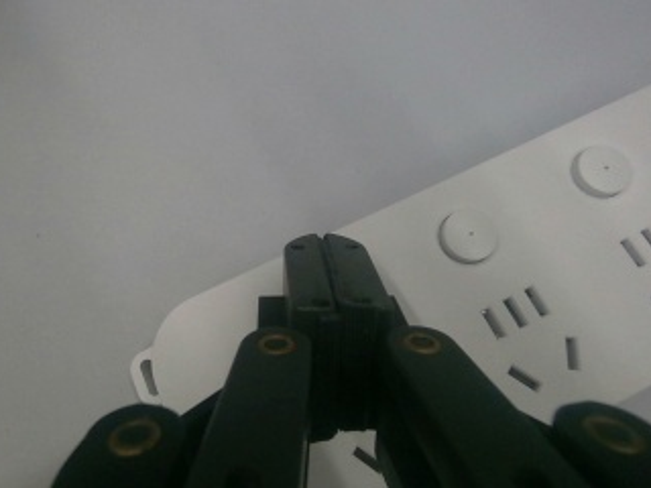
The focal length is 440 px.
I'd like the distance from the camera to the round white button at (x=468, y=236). 11.9 cm
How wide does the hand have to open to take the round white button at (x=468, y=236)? 1.5 cm
